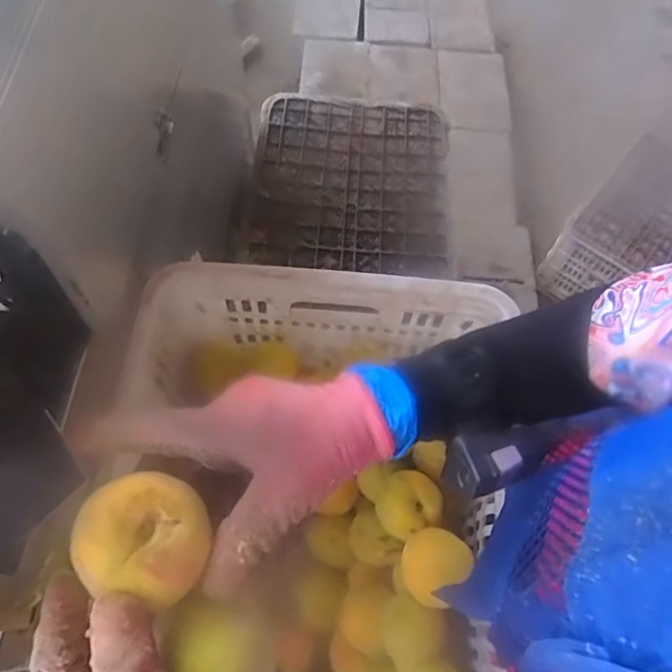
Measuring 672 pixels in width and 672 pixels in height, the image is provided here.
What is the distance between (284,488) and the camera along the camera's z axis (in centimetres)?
29.4

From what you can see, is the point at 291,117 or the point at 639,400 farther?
the point at 291,117

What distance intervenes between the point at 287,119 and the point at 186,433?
0.855 metres

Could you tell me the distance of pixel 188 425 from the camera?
0.291 meters

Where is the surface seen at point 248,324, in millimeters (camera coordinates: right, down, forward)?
(-96, -14, 625)

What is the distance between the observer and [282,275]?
21.92 inches

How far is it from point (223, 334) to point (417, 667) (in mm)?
385

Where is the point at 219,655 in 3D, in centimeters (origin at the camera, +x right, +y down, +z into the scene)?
(-5.6, 15.4, 28.1)

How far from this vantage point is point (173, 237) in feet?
2.770

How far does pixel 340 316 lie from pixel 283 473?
321 mm

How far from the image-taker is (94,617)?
0.840 feet

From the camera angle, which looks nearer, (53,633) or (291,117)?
(53,633)

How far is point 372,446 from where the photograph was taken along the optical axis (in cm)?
31.6

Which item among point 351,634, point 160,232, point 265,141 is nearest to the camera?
point 351,634

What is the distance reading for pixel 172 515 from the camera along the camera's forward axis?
276mm

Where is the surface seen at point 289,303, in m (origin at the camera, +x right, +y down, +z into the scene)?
(-0.047, -0.034, 0.581)

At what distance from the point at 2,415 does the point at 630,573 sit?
439 millimetres

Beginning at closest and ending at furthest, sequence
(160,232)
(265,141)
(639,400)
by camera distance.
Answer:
(639,400) < (160,232) < (265,141)

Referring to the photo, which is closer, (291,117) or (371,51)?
(291,117)

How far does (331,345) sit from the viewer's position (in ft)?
2.144

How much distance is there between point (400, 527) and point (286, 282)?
265 mm

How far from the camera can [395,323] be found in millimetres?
608

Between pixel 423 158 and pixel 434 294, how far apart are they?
563 mm
